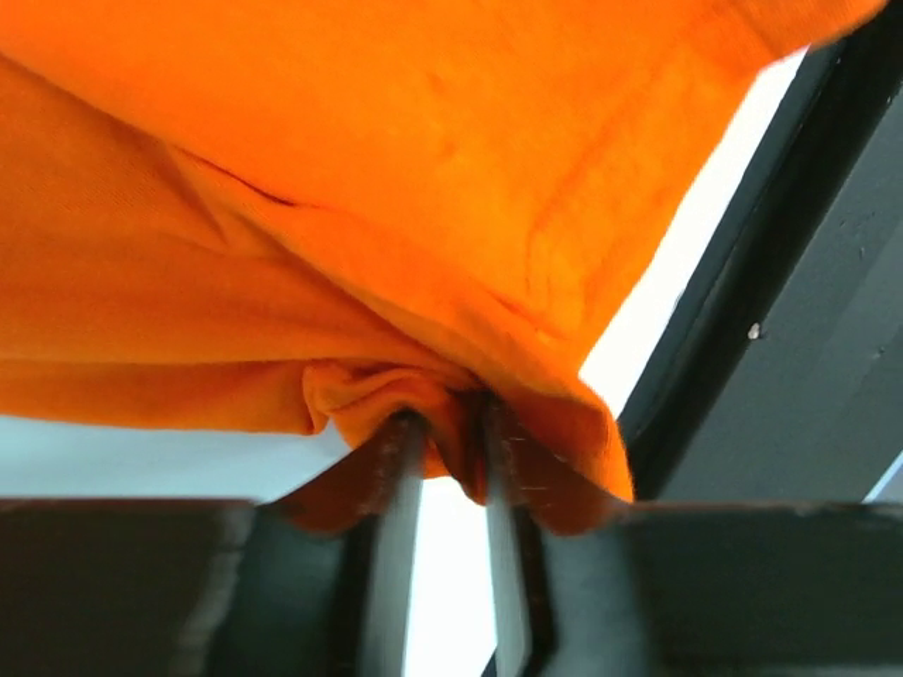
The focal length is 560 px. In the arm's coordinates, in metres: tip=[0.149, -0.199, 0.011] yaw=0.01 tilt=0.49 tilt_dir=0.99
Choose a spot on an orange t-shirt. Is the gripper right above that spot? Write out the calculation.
Orange t-shirt: at (287, 217)
Going straight down, the gripper lands at: (443, 401)
Gap right in the image ≈ -0.033 m
Gap up in the image ≈ 0.053 m
Image right, in the arm's axes = (cos(yaw), sin(yaw)) = (cos(0.01), sin(0.01)) = (1.000, 0.010)
Image up, in the arm's axes = (-sin(yaw), cos(yaw)) = (-0.010, 1.000)
Move = gap right × image right + gap up × image up = -0.033 × (1.000, 0.010) + 0.053 × (-0.010, 1.000) = (-0.034, 0.053) m
Target = tip + move = (0.149, -0.199) + (-0.034, 0.053) = (0.115, -0.146) m
Distance to move = √((-0.034)² + 0.053²) = 0.063 m
Lined up (within 0.02 m)? 0.063 ≥ 0.02, so no
